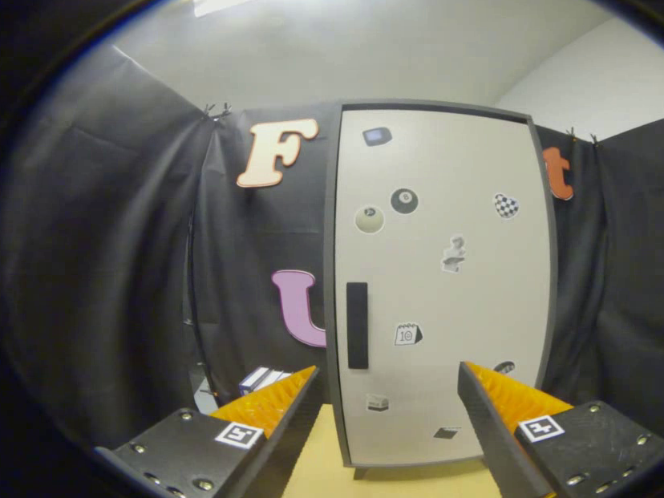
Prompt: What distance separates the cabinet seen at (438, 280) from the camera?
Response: Around 34.6 cm.

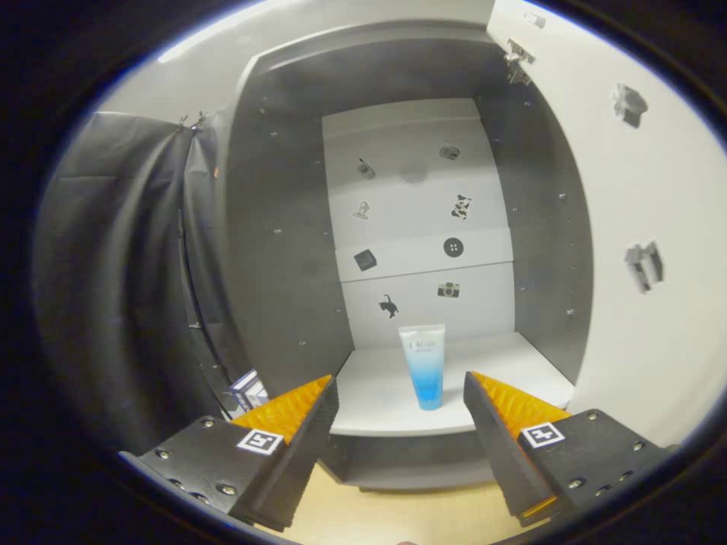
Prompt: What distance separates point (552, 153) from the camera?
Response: Around 18.5 cm.

